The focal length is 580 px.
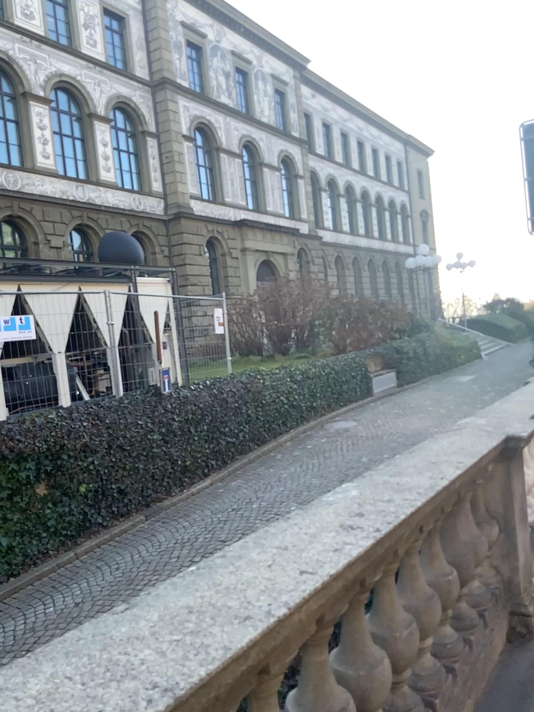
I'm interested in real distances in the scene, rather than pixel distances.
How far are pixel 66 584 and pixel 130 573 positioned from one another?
5.4 inches

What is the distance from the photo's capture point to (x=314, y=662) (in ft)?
5.09

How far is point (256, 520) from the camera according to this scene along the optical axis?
5.44ft

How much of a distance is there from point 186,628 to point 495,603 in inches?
97.9

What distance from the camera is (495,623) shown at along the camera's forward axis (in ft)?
9.06

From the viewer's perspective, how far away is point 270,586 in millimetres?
1198

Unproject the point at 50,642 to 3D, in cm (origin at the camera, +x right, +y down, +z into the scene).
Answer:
(-37, 50, 100)

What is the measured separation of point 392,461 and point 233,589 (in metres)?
1.28

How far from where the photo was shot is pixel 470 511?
272 centimetres

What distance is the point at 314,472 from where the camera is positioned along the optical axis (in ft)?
7.38

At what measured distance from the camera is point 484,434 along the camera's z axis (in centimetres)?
279

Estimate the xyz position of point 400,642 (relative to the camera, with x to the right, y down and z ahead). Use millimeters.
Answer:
(443, 967, 1919)

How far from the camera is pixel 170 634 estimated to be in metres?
1.01

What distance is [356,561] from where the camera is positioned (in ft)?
4.51

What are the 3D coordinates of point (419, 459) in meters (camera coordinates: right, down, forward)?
(0.62, 0.44, 2.34)
